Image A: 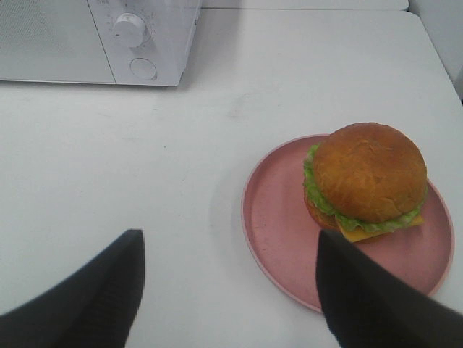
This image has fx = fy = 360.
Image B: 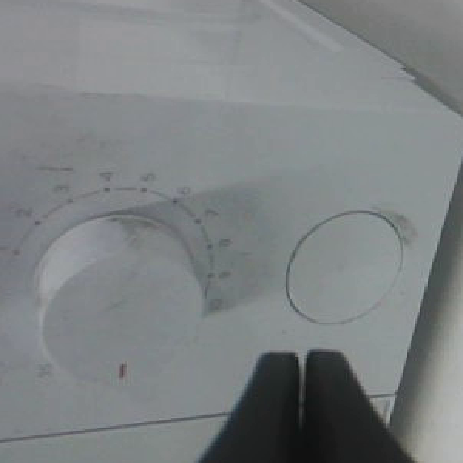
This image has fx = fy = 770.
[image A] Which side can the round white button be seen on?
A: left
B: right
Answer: A
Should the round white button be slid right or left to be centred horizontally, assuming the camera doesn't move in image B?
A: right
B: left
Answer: B
